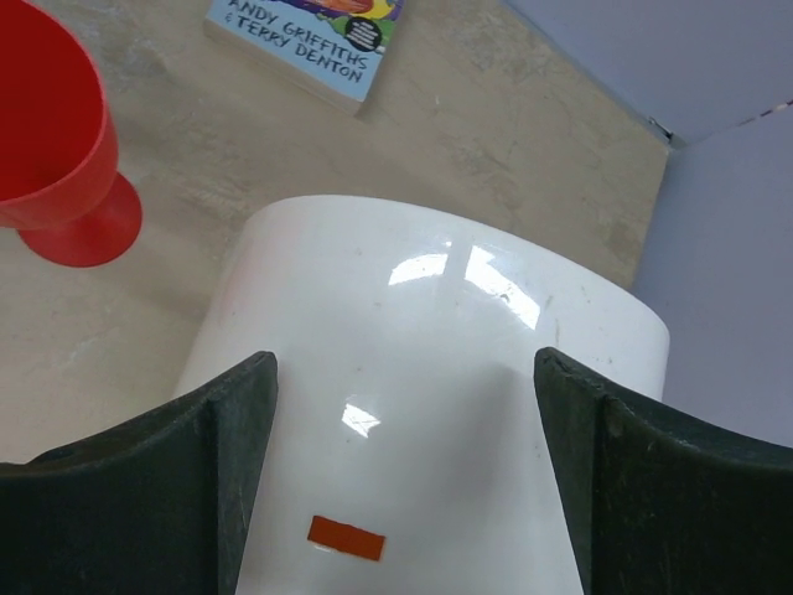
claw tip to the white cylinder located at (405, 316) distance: 1.3 cm
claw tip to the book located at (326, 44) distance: 33.5 cm
